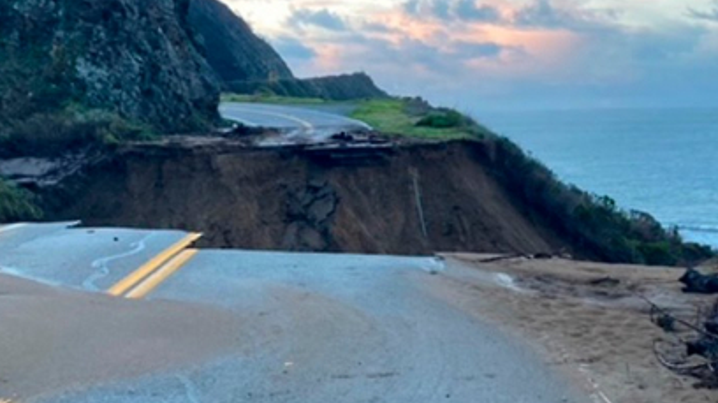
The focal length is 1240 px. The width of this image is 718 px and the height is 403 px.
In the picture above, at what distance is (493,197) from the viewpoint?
35.9 metres

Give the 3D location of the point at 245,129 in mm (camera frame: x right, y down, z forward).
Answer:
(-3548, -2254, 38677)

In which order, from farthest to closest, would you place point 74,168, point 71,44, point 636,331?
point 71,44 → point 74,168 → point 636,331

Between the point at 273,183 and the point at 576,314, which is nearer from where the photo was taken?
the point at 576,314

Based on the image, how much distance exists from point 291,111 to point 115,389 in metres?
44.7

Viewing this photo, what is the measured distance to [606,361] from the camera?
931cm

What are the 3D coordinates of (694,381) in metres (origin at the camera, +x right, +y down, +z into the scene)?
(2.28, 1.22, 8.53)

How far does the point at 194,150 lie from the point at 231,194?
1.94 metres

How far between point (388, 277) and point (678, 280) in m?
3.98

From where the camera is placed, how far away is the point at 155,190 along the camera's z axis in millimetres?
31567

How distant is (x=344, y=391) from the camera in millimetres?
7785

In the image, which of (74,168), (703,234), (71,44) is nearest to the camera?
(74,168)

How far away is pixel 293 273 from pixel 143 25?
28.5 meters

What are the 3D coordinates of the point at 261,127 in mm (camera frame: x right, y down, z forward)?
(-3203, -2423, 40592)

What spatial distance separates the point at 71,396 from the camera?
7298 millimetres

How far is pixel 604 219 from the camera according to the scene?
120ft

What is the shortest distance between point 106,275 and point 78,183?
18735mm

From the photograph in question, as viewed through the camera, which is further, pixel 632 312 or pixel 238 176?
pixel 238 176

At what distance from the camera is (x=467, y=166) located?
118 feet

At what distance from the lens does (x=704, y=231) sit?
46.0 meters

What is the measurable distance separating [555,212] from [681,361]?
27.9 metres

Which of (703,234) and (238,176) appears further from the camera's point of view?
(703,234)

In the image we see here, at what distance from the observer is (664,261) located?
3408 centimetres
